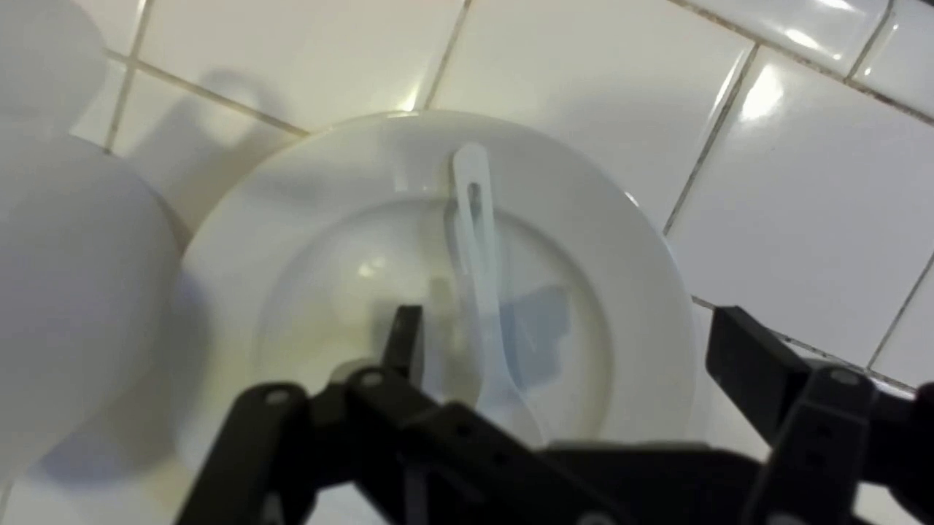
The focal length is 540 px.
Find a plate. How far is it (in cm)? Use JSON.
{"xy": [319, 246], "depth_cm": 21.6}
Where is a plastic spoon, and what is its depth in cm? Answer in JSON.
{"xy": [504, 407], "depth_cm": 21.9}
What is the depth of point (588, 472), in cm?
8.8
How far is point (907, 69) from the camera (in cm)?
21.1
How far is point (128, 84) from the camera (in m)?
0.213
